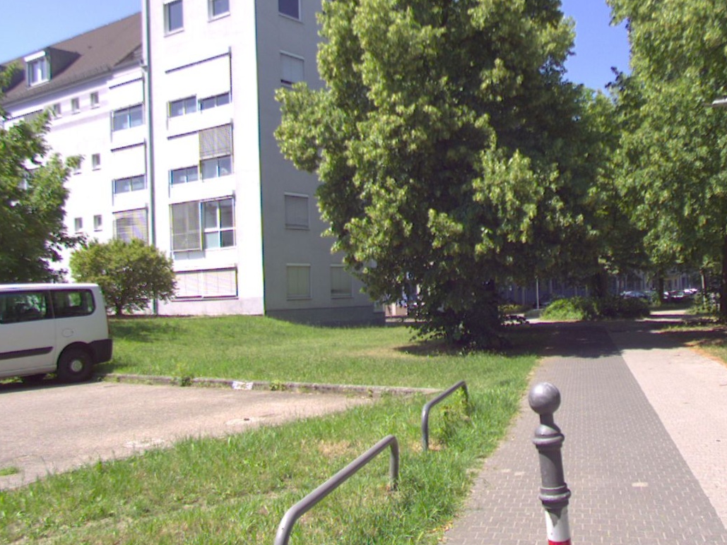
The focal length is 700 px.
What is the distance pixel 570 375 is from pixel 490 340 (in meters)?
5.78

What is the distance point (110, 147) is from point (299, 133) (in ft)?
77.4

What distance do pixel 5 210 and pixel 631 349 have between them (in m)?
16.7

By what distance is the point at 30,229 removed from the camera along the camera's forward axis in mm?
20875

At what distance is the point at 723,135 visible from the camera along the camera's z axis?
14.3 meters

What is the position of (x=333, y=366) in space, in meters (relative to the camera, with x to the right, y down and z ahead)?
(-0.53, 1.72, 13.31)

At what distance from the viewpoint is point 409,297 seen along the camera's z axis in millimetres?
17229

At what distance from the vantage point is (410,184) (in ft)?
52.3

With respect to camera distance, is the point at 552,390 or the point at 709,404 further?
the point at 552,390

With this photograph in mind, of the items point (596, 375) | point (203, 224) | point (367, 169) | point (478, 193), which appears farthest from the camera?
point (203, 224)

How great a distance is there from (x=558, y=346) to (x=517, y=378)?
7632mm

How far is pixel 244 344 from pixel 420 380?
1214cm

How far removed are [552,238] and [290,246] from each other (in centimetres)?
1769

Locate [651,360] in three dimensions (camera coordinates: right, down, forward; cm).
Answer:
(549, 163, 1291)

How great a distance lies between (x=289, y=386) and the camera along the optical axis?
10.7m

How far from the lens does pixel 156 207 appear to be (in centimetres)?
3477

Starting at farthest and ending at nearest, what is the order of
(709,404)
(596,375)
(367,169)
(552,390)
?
(367,169)
(596,375)
(552,390)
(709,404)

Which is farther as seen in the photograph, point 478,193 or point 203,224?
point 203,224

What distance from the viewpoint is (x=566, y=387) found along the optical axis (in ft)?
32.5

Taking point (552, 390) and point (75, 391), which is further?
point (75, 391)

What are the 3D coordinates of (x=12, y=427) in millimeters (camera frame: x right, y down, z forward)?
(-4293, 1864, 9218)

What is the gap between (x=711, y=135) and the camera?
15148 millimetres

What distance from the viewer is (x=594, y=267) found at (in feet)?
51.4
